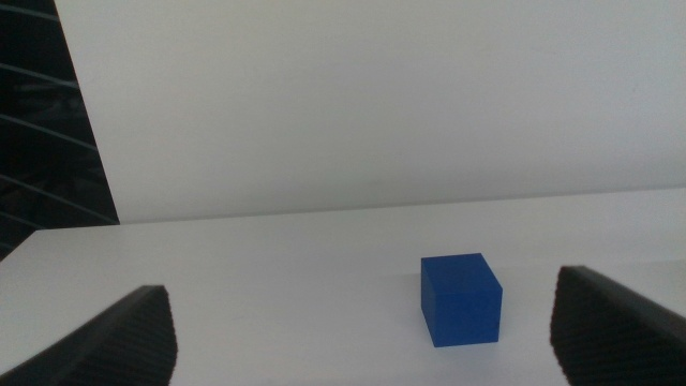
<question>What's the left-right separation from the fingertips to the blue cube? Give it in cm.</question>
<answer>Right 8.4 cm.</answer>
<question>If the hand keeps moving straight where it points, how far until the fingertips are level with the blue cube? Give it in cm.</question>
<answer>20.9 cm.</answer>
